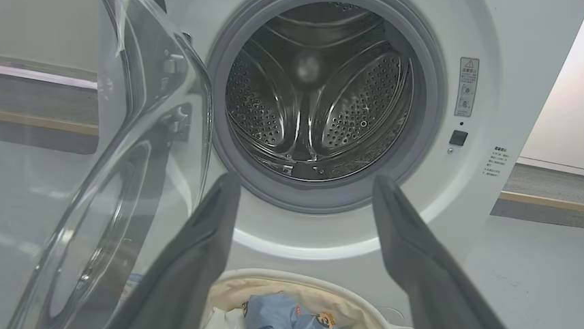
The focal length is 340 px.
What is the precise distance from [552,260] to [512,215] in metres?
0.244

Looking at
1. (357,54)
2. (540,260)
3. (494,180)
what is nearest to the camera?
(494,180)

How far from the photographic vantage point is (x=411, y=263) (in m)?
0.079

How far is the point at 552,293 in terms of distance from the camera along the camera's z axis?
962 mm

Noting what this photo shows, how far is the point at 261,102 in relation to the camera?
852 mm

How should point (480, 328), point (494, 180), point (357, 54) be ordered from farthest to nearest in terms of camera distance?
point (357, 54)
point (494, 180)
point (480, 328)

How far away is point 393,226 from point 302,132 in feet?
2.609

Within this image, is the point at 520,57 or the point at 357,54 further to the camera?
the point at 357,54

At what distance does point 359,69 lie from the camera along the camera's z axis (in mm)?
787

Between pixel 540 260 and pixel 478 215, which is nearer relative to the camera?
pixel 478 215

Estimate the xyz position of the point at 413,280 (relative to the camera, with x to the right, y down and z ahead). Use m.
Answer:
(0.028, 0.027, 0.078)

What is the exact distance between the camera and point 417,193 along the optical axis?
0.543m

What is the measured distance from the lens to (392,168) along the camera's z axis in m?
0.530

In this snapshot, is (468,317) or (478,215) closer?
(468,317)

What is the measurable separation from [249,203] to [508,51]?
0.436m

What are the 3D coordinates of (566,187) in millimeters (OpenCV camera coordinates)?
(1227, 105, 1408)

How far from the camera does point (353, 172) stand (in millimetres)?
563

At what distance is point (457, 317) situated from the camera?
6.4 centimetres

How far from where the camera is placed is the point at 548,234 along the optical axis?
4.139 feet

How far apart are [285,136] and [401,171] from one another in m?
0.423

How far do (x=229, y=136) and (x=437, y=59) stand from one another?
31.4 cm

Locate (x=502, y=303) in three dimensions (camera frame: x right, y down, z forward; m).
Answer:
(0.576, 0.382, 0.893)

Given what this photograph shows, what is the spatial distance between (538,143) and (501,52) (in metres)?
1.442
